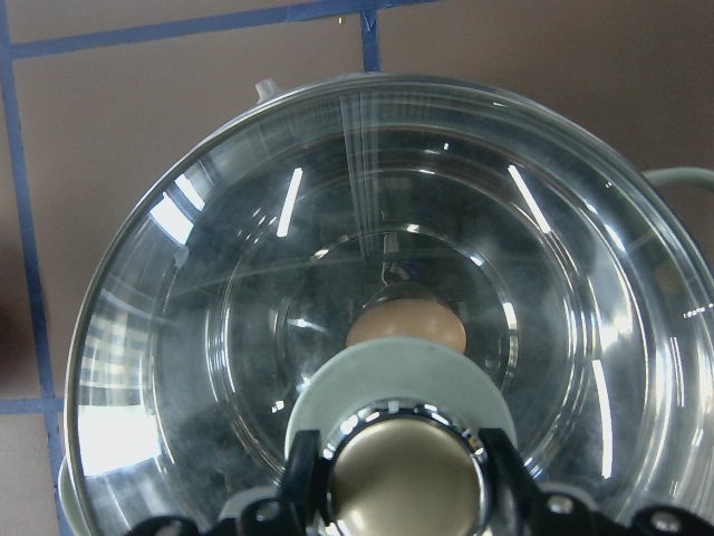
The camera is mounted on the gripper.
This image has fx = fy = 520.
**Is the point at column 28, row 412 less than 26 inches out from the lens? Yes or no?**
yes

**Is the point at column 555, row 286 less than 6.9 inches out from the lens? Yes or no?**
no

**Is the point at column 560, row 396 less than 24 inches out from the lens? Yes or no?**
yes

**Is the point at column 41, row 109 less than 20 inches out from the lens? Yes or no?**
yes

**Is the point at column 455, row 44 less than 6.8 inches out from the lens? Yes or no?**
no

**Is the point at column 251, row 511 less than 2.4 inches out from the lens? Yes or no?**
no

